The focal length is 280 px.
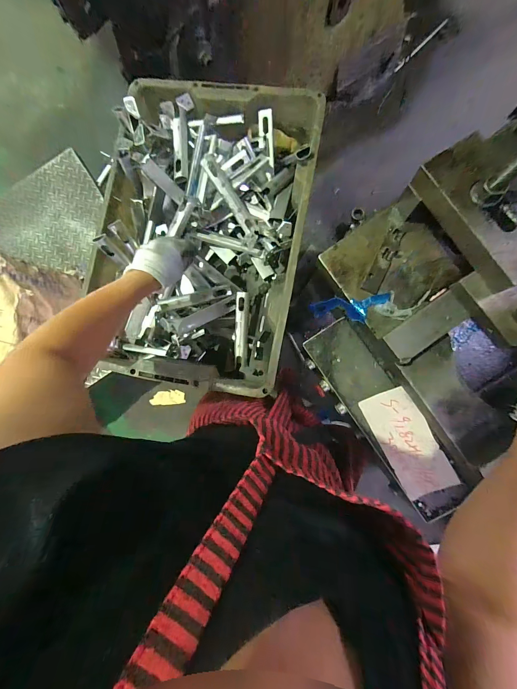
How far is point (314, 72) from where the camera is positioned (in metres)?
1.149

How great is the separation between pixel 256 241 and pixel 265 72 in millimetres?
922

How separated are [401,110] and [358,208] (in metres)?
1.291

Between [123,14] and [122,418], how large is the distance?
137.1 cm

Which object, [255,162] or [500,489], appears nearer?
[500,489]

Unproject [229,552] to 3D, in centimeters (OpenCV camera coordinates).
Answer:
(-1.5, 11.1, 15.1)

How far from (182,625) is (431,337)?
17.37 inches

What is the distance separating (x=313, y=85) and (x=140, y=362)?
136.6 cm

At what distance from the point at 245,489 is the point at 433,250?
473mm

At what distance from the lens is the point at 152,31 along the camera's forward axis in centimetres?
83.2

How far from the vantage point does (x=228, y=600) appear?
0.134 m

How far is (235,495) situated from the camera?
180 millimetres

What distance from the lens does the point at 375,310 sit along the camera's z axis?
463mm

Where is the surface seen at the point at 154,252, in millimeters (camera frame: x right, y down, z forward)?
(-169, -150, 459)

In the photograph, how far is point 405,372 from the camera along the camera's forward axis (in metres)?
0.454

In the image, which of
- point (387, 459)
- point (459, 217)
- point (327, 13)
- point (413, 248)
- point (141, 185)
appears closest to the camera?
point (459, 217)

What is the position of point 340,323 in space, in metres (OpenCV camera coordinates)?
(0.161, -0.041, 0.553)

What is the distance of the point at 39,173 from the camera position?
1175mm

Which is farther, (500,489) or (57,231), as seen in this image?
(57,231)

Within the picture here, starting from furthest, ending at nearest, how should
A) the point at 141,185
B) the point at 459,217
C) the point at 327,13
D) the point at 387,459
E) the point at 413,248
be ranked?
the point at 327,13 > the point at 141,185 > the point at 387,459 > the point at 413,248 > the point at 459,217

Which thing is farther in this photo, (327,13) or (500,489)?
(327,13)

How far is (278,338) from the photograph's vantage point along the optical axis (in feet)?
1.615

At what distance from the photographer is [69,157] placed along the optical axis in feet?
3.735
